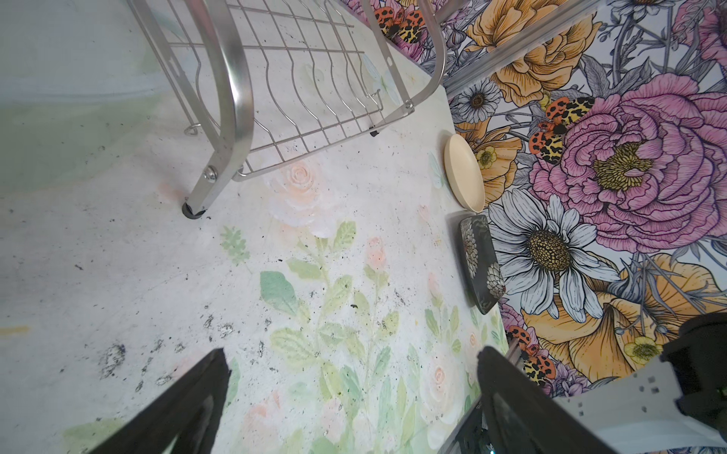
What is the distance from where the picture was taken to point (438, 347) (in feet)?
1.42

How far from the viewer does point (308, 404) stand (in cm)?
25.1

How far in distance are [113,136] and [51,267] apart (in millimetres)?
94

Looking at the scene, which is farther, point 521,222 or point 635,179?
point 521,222

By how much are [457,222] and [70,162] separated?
61.7 cm

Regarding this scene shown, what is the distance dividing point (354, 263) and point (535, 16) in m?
0.75

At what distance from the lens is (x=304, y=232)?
0.29m

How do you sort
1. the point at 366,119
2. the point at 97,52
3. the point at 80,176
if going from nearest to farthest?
the point at 80,176 < the point at 97,52 < the point at 366,119

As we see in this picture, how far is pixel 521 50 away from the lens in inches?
27.04

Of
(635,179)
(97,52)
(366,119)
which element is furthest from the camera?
(635,179)

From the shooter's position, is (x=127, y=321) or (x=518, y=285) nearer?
(x=127, y=321)

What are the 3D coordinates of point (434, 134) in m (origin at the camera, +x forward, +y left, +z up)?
(0.628, -0.197, 0.194)

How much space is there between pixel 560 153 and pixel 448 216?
13.68 inches

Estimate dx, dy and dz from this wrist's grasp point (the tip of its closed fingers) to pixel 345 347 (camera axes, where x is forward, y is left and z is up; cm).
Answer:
(20.3, 1.0, -9.0)

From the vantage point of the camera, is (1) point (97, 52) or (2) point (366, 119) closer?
(1) point (97, 52)

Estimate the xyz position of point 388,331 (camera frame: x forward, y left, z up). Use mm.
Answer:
(353, -46, -147)

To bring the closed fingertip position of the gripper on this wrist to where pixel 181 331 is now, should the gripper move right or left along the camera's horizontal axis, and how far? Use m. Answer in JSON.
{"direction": "left", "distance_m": 0.132}

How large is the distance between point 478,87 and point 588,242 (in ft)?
1.62

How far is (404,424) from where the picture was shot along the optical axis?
0.34 metres

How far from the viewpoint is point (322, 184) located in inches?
12.98

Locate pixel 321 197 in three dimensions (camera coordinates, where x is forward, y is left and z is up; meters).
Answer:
(0.325, 0.042, 0.025)

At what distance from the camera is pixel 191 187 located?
0.730ft

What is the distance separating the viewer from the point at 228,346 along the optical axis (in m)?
0.21

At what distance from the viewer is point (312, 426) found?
0.815 feet

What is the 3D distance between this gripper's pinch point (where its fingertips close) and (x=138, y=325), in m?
0.17

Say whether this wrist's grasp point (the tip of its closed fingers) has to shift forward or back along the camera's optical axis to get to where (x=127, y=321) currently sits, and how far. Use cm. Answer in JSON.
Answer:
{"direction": "forward", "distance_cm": 8.2}

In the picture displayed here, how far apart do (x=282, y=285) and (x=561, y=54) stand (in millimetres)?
833
